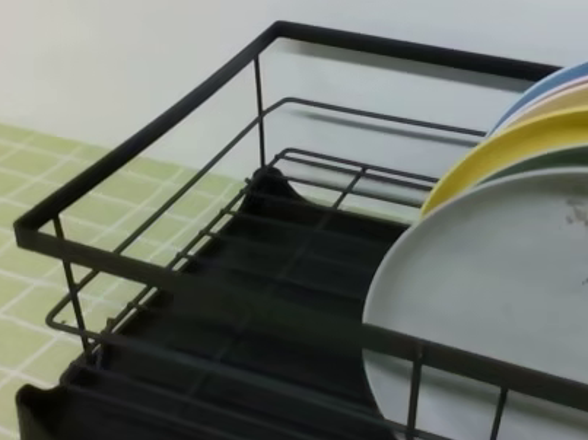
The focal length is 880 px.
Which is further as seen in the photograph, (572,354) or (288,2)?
(288,2)

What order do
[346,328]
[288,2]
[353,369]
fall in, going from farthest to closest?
[288,2] → [353,369] → [346,328]

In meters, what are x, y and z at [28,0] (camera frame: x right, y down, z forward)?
(-0.199, -0.164, 0.685)

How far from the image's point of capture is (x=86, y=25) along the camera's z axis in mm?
675

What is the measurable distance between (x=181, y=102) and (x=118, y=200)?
17.9cm

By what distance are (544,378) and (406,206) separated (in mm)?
315

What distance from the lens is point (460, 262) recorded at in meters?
0.386

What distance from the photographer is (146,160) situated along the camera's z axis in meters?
0.708

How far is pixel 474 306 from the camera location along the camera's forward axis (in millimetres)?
388

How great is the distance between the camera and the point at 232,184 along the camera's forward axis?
0.676 meters

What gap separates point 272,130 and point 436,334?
0.955 ft

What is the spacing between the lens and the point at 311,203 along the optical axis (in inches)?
24.63

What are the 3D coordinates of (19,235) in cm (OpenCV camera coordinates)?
(-12.4, 0.7, 40.4)

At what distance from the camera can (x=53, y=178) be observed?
696 millimetres

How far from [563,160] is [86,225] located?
36.7cm

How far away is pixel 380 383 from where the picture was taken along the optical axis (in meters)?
0.407

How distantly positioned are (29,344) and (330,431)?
0.194 meters

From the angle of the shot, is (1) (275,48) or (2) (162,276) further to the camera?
(1) (275,48)

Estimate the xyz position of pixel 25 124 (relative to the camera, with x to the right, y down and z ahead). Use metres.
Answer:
(-0.227, -0.080, 0.763)

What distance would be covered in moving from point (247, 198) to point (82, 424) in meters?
0.222

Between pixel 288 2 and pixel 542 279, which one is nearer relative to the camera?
pixel 542 279

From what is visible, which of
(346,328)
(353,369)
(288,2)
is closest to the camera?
(346,328)

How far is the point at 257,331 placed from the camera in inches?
20.27
